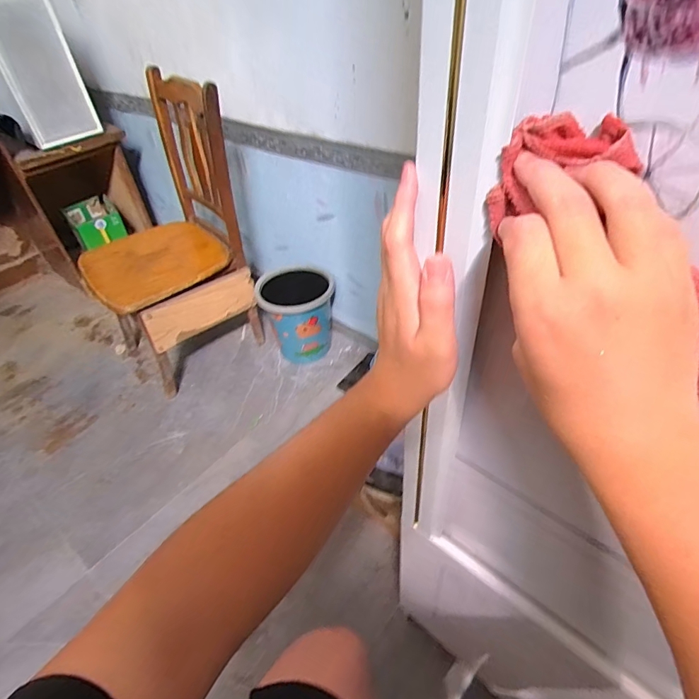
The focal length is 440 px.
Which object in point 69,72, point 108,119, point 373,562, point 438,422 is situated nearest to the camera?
point 438,422

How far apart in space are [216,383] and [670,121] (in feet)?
4.708

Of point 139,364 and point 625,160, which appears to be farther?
point 139,364

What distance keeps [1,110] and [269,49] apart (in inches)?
41.69

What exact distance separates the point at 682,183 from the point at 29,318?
2041 mm

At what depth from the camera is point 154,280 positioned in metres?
1.308

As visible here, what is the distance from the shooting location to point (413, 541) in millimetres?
655

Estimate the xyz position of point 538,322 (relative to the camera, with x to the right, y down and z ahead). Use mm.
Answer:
(96, -14, 224)

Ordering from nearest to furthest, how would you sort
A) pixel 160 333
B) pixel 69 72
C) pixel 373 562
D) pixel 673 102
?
pixel 673 102, pixel 373 562, pixel 160 333, pixel 69 72

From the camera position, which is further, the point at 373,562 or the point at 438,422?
the point at 373,562

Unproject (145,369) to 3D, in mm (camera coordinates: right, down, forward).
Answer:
(-704, 70, 1519)

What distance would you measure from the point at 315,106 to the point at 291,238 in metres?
0.490

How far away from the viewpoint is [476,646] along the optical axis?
0.907 meters

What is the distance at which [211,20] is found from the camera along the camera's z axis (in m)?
1.242

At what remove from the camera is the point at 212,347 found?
161.2 cm

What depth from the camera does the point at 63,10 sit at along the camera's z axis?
66.70 inches

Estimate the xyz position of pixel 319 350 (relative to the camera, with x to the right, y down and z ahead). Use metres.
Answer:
(-0.106, 0.004, 1.549)

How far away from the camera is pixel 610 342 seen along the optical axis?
21.1 cm

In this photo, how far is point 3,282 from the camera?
1816 mm

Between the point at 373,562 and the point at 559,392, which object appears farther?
the point at 373,562

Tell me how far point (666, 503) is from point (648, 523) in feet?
0.042

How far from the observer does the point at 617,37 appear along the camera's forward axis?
0.218 metres

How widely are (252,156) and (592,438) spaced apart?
142.6cm
